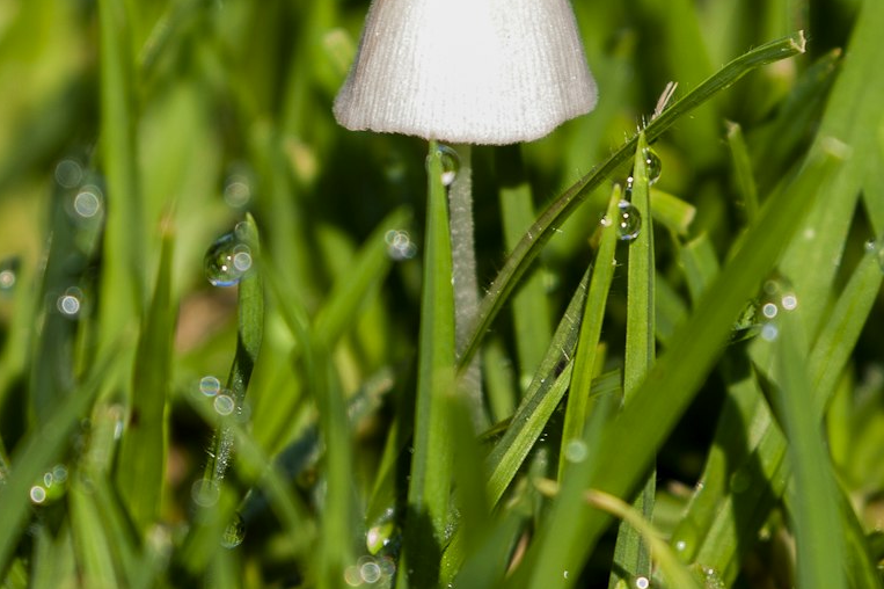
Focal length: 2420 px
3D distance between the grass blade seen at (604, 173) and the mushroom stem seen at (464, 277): 1.8 cm
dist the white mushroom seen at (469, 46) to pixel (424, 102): 0.5 cm
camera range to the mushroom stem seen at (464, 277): 19.4 cm
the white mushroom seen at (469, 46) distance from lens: 17.7 cm
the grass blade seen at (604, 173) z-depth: 18.1 cm
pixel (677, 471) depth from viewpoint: 20.8 cm
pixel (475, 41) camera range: 17.7 cm
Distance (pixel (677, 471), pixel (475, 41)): 4.9 cm
